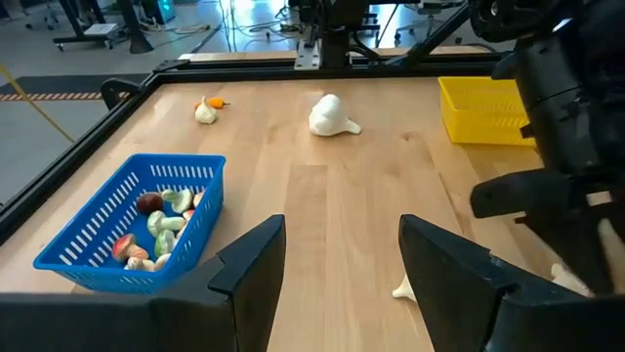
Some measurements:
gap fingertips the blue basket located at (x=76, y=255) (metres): 0.282
